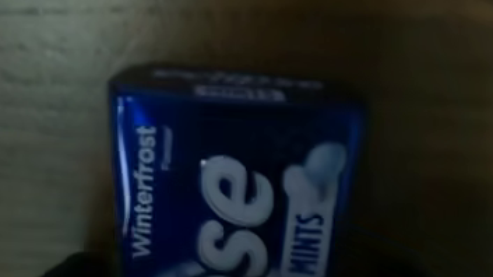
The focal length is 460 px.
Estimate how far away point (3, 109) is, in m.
0.087
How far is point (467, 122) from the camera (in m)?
0.089
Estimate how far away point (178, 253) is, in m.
0.069
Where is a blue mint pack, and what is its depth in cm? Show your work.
Location: (238, 141)
Edge pixels: (118, 214), (340, 214)
Size in pixels = 340 - 118 = 222 px
Real size ≈ 3.3 cm
Distance from the camera = focal length · real size / size in pixels = 460 · 3.3 / 222 = 6.8 cm
